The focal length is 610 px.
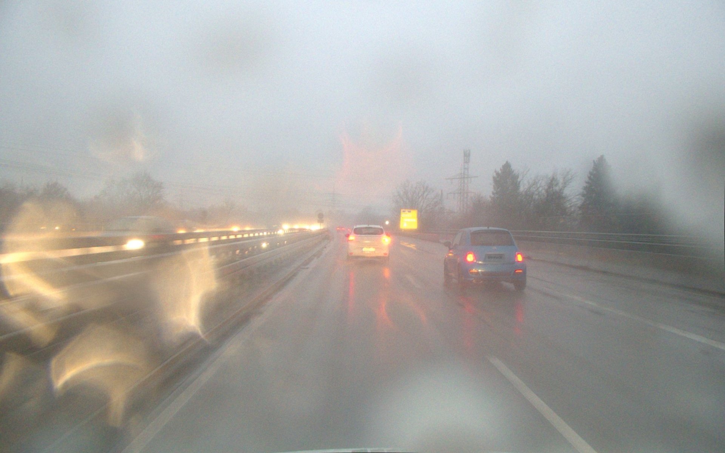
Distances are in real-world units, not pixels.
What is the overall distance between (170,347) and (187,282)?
3112 millimetres

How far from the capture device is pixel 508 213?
13815 mm

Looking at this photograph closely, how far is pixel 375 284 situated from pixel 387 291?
518 millimetres

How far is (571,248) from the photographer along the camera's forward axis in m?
13.6

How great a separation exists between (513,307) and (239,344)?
303 inches

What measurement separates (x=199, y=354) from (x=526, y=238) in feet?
29.1

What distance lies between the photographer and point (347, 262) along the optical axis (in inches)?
917

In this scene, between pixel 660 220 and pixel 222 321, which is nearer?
pixel 222 321

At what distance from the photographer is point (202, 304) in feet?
35.0

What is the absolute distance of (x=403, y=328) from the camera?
29.9 feet

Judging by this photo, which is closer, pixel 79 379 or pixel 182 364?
pixel 79 379

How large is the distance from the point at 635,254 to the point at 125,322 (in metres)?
18.0

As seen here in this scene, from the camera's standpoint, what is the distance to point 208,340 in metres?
7.84

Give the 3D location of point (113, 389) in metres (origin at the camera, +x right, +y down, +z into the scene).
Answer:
(-2.24, 1.39, 5.35)

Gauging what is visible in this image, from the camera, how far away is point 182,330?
318 inches

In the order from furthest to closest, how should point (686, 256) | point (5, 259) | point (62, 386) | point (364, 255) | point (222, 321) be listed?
point (364, 255)
point (686, 256)
point (222, 321)
point (5, 259)
point (62, 386)

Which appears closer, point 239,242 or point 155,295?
point 155,295

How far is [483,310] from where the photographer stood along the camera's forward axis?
534 inches

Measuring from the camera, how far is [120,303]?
7343mm

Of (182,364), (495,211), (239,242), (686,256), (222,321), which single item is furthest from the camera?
(239,242)

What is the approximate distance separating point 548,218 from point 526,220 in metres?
0.48

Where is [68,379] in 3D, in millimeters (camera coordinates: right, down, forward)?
(-2674, 1333, 5436)

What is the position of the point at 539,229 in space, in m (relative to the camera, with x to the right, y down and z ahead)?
(3.87, 0.15, 13.77)
